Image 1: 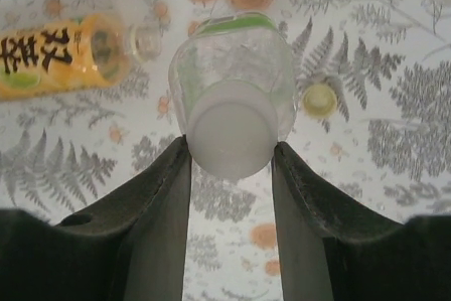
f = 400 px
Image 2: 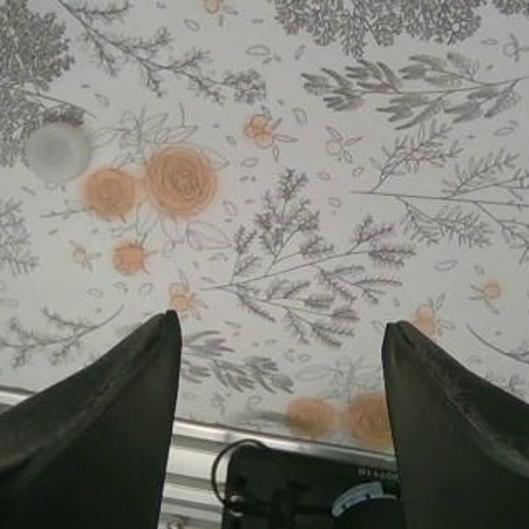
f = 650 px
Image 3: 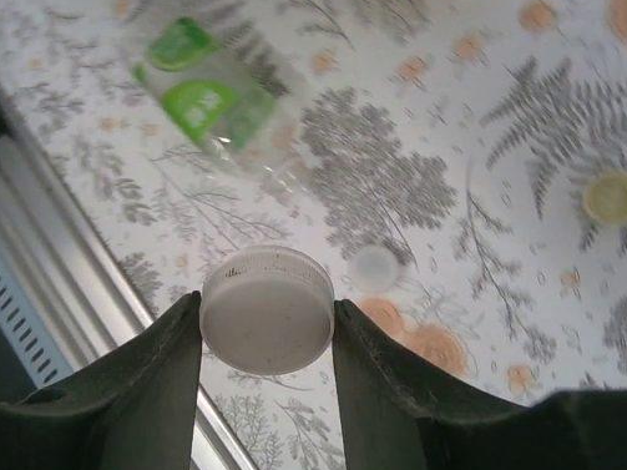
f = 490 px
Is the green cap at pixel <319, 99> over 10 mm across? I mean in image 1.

Yes

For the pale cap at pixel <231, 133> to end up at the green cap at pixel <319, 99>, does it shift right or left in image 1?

Right

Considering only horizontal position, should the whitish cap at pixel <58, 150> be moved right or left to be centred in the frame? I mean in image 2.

Right

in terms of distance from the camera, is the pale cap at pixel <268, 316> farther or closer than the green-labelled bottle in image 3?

Closer

